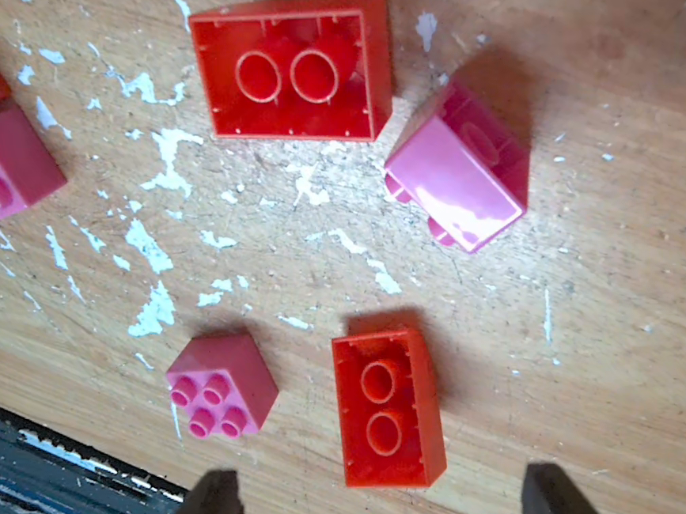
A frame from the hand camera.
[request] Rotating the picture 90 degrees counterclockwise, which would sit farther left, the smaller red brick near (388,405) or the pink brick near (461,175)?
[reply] the pink brick
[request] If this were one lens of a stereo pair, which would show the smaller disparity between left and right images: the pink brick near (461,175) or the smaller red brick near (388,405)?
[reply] the smaller red brick
